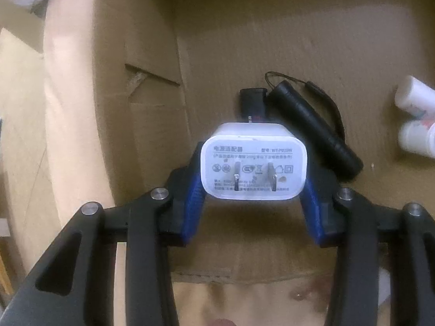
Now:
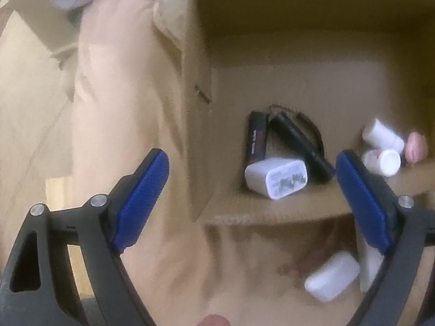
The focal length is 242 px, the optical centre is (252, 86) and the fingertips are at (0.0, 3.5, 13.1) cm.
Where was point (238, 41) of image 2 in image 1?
out of view
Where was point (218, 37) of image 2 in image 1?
out of view
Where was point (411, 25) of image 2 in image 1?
out of view
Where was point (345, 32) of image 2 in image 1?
out of view
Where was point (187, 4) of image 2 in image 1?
out of view
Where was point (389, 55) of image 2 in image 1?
out of view
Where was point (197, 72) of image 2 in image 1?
[134, 46]
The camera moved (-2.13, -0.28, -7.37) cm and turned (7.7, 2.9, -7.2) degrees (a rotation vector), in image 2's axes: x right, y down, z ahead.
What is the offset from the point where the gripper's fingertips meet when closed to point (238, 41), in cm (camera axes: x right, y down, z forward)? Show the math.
Match in image 1: out of view, so can't triangulate
Depth ~ 27.0 cm
Right of the camera = (x - centre x) * depth / focal length = (238 - 252) * 27.0 / 242 = -1.6 cm
Down from the camera = (y - centre y) * depth / focal length = (41 - 86) * 27.0 / 242 = -5.0 cm
From the fingertips = (right, down, depth) - fingertips = (-1.6, -5.0, 27.0) - (0.0, 3.5, 13.1) = (-1.6, -8.5, 13.9) cm
Is that point where the fingertips would close? no
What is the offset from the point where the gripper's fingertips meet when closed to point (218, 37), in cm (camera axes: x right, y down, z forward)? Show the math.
Match in image 1: out of view, so can't triangulate
Depth ~ 26.9 cm
Right of the camera = (x - centre x) * depth / focal length = (218 - 252) * 26.9 / 242 = -3.8 cm
Down from the camera = (y - centre y) * depth / focal length = (37 - 86) * 26.9 / 242 = -5.4 cm
From the fingertips = (right, down, depth) - fingertips = (-3.8, -5.4, 26.9) - (0.0, 3.5, 13.1) = (-3.8, -8.9, 13.8) cm
Is that point where the fingertips would close? no
